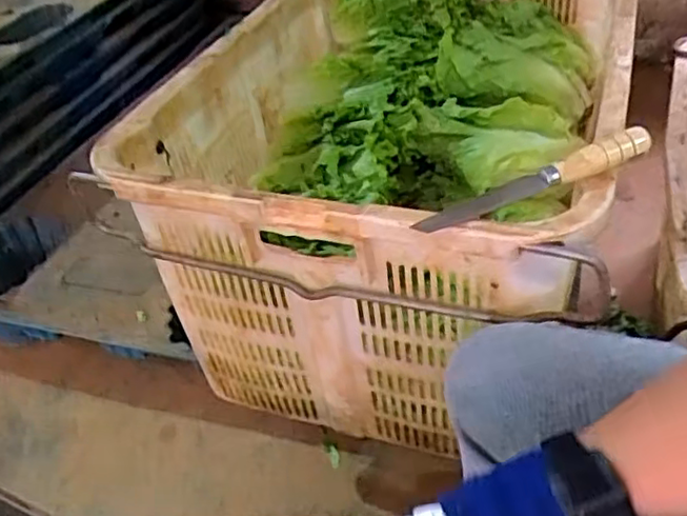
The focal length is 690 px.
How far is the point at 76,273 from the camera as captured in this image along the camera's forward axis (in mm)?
1083

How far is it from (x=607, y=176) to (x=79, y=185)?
468 mm

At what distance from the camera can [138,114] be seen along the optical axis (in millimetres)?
704

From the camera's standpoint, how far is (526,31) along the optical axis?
0.993 m

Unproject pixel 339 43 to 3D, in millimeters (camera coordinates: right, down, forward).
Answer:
(-7, -340, 1093)

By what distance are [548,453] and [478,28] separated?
720mm

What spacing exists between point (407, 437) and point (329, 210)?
33.1cm

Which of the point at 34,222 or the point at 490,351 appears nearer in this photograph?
the point at 490,351

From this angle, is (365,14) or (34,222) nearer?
(365,14)

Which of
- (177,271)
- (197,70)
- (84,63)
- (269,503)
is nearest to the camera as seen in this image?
(177,271)

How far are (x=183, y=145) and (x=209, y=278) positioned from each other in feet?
0.578

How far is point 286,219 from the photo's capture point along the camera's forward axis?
1.853 ft

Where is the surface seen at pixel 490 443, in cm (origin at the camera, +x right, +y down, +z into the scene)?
(10.9, 13.7, 50.8)

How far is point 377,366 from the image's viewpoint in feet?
2.256

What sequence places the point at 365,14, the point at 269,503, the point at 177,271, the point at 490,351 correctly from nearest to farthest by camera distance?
the point at 490,351
the point at 177,271
the point at 269,503
the point at 365,14

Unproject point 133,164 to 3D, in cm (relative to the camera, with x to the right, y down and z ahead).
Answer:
(-21.1, -9.3, 68.9)

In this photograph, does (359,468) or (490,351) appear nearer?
(490,351)

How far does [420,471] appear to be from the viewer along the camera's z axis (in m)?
0.925

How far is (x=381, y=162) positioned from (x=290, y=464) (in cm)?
45.1

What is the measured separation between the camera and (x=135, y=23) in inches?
58.23

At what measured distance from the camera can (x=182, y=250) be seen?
68.3 cm

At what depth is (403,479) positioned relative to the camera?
924 mm

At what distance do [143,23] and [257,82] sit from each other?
73.1 centimetres
